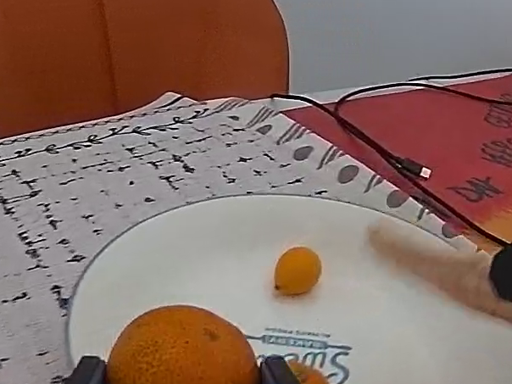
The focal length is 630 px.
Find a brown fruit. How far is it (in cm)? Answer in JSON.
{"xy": [180, 369], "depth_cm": 12.9}
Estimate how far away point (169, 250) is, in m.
0.320
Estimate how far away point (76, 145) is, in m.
0.482
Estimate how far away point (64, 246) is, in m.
0.363
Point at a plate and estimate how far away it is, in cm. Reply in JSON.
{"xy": [383, 335], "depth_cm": 30.0}
